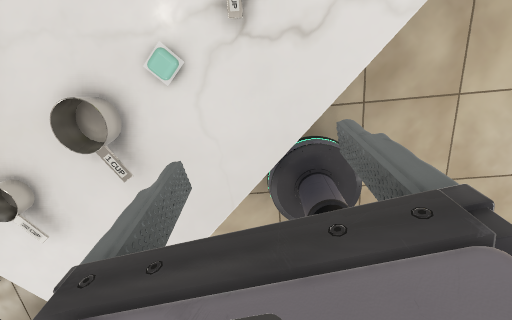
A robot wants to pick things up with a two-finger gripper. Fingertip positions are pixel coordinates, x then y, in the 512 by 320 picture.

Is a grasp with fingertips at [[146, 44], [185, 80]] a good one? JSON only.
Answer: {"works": true}

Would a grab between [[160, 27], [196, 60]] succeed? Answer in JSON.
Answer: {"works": false, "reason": "misses"}

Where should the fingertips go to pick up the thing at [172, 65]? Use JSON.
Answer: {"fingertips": [[146, 50], [182, 79]]}

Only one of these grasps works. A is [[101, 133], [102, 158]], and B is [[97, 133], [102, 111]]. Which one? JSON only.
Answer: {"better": "A", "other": "too_narrow"}

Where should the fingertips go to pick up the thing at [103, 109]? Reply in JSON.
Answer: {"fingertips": [[88, 156], [94, 134]]}

